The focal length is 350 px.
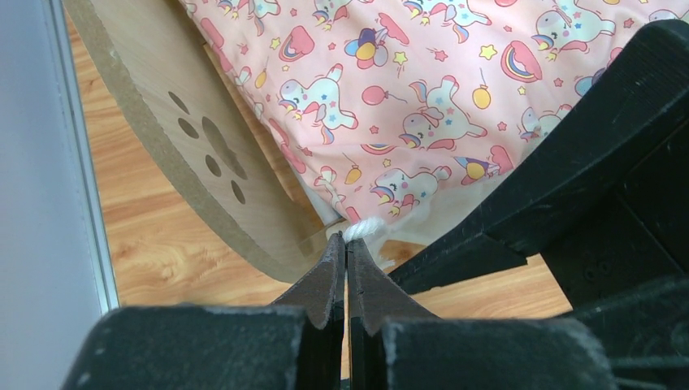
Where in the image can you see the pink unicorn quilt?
[423, 90]

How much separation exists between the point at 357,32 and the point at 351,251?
0.640 ft

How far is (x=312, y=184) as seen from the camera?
278mm

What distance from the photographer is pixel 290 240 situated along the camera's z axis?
264mm

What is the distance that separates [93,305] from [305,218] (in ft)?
1.133

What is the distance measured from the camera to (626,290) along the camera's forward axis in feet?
0.398

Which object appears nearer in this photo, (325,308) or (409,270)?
(325,308)

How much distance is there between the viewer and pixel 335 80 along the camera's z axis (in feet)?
0.861

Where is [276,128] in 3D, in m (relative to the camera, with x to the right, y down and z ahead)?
(-0.060, -0.056, 0.285)

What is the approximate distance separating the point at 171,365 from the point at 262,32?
320 mm

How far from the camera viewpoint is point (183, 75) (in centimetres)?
24.3

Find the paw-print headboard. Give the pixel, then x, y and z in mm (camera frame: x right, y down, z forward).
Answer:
(139, 73), at (-105, -62, 173)

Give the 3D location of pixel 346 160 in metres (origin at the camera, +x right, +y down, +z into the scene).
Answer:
(-0.003, -0.028, 0.264)

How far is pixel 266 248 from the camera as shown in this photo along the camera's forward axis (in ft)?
0.678

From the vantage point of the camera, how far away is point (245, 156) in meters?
0.286

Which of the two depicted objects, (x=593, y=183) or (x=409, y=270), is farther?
(x=409, y=270)

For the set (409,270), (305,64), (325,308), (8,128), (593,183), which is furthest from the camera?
(8,128)

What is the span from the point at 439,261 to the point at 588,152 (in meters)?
0.058

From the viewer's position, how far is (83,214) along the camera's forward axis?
0.478 metres
